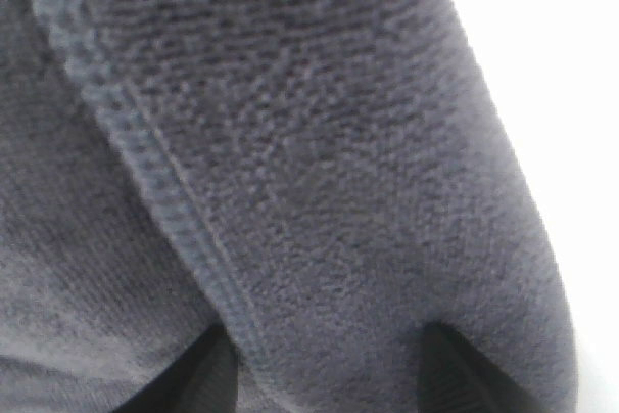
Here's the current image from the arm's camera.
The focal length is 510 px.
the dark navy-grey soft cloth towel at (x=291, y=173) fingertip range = 53 millimetres
